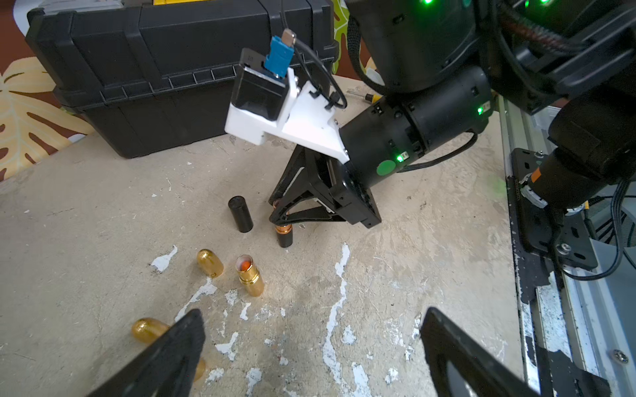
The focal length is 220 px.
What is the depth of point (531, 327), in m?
0.226
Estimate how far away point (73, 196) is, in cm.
32.8
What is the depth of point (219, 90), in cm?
35.5
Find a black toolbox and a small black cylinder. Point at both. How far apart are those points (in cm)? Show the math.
Black toolbox: at (140, 65), depth ≈ 29.3 cm
Small black cylinder: at (237, 204), depth ≈ 26.0 cm
Offset in the image plane ≈ 22.1 cm
Depth offset = 29.3 − 26.0 = 3.3 cm
Straight-line distance = √(offset in the image plane² + depth offset²) = √(22.1² + 3.3²) = 22.3 cm
